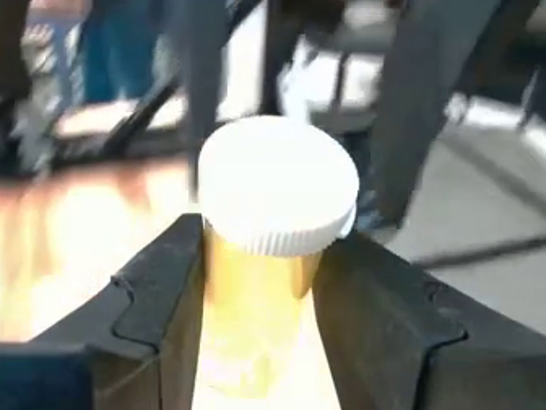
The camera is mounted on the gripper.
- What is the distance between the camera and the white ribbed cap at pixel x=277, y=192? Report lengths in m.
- 0.088 m
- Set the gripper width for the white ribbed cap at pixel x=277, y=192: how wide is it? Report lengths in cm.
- 2.7 cm
